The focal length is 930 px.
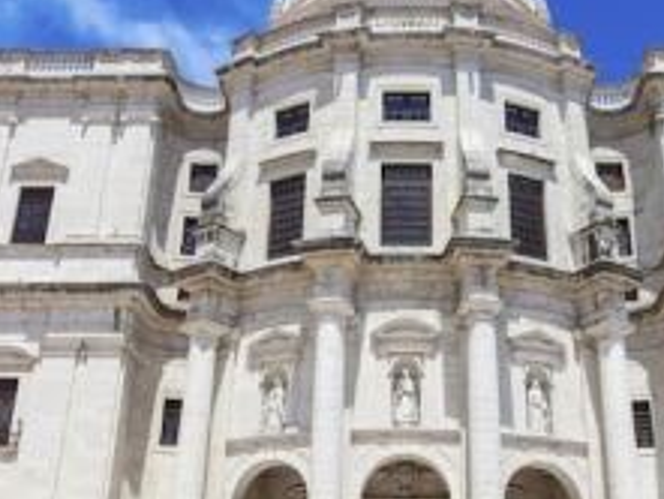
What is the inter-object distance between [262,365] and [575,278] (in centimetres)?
845

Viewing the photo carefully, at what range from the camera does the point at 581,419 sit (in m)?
23.1

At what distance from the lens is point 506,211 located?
81.9ft

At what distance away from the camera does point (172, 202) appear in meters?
29.6

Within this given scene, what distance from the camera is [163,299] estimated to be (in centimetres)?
2769

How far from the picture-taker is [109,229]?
1073 inches

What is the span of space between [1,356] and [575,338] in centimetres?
1530

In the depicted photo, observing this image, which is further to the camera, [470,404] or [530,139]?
[530,139]

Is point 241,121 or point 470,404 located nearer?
point 470,404

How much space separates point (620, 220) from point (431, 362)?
7472mm

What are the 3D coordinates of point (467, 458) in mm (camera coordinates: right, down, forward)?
(3242, 4925, 21770)

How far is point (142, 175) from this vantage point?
28.0 metres

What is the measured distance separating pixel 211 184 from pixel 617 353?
13.2 metres

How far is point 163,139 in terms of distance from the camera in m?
29.9

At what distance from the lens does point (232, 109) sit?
29.0 meters

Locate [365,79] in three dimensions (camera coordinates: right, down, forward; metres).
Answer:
(1.04, -5.04, 27.39)

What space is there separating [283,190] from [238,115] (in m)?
3.47

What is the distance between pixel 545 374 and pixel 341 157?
7946 millimetres

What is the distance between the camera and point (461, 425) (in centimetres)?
2224

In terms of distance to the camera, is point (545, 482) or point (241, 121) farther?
point (241, 121)

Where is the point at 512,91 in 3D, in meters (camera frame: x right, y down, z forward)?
(5.44, -4.73, 27.33)
